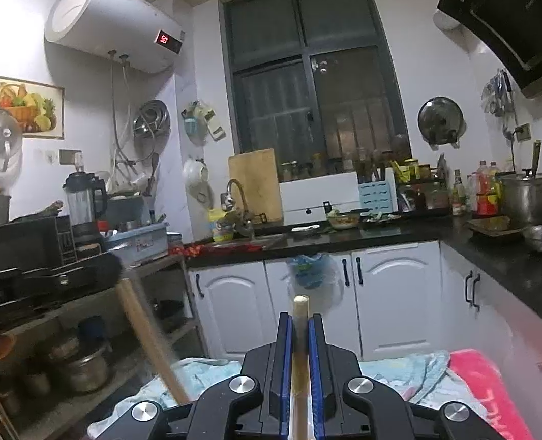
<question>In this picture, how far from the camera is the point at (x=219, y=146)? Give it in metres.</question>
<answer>It's about 2.086 m away.</answer>
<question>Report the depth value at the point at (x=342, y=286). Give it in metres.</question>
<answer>Maybe 1.379 m.</answer>
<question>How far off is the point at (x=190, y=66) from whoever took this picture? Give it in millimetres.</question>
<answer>Maybe 2018 mm.</answer>
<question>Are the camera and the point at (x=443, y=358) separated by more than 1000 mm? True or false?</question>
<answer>False.</answer>
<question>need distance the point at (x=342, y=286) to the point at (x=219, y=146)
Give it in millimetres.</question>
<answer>Somewhere around 1271 mm.</answer>
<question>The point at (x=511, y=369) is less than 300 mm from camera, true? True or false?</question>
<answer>False.</answer>
